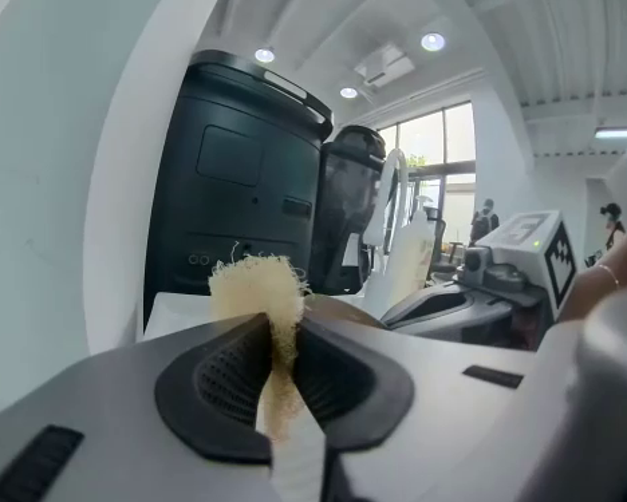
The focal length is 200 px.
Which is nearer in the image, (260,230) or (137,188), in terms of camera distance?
(137,188)

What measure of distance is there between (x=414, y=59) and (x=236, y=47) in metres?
4.381

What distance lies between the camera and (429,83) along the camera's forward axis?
344.6 cm

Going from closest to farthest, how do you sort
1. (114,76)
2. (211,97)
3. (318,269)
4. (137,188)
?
(114,76) < (137,188) < (211,97) < (318,269)

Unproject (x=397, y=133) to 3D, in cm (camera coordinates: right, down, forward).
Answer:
(258.2, -333.5, 520.6)

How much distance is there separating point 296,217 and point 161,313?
16.82 inches

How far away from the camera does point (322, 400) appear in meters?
0.086

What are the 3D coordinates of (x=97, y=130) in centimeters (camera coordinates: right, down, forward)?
(-15.3, -8.1, 7.6)

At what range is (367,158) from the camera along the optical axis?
2.699ft

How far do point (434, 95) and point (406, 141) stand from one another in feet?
4.806

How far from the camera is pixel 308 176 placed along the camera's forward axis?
23.42 inches

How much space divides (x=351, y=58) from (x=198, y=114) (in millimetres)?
5760

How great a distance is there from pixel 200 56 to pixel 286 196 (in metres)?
0.410

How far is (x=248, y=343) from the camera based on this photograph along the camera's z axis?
8.7 cm

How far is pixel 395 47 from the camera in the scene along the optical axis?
3134 mm

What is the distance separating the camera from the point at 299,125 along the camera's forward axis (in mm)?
519

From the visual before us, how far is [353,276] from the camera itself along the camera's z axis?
39.09 inches

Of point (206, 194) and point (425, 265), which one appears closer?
point (206, 194)

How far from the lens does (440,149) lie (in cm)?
425.8

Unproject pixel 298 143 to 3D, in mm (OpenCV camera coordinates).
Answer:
(-38, -311, 533)

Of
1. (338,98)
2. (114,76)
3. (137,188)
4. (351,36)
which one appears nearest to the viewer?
(114,76)

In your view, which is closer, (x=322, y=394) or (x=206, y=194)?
(x=322, y=394)

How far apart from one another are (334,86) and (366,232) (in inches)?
246.28
